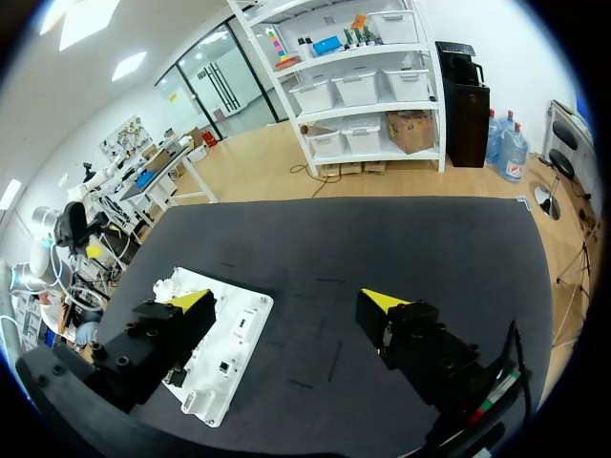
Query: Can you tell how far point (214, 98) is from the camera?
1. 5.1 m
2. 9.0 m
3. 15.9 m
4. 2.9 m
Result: 4
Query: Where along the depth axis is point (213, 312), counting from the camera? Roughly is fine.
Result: 0.1 m
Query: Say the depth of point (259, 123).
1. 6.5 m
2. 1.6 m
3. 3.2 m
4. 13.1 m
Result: 3
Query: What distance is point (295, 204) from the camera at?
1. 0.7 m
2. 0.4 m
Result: 2
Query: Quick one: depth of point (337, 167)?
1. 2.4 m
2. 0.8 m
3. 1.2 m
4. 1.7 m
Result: 4
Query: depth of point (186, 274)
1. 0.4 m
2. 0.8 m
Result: 1
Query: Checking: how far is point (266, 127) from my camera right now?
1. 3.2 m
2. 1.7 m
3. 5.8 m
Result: 1
